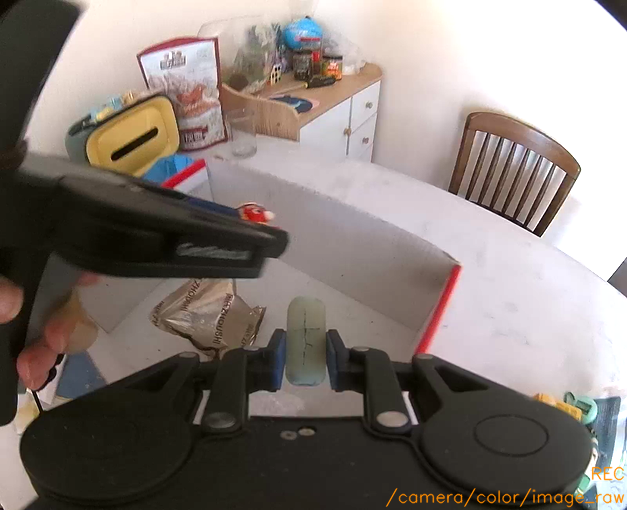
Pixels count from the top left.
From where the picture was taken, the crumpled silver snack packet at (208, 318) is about 23 cm away.
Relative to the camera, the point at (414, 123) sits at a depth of 95 cm.
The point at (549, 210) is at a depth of 77 cm.
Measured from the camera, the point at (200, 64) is 39 cm away.
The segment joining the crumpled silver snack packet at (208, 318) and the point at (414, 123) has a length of 104 cm.
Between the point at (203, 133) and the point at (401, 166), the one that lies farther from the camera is the point at (401, 166).
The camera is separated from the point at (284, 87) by 70 cm.
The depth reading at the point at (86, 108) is 41 cm.
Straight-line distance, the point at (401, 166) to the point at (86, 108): 110 cm.
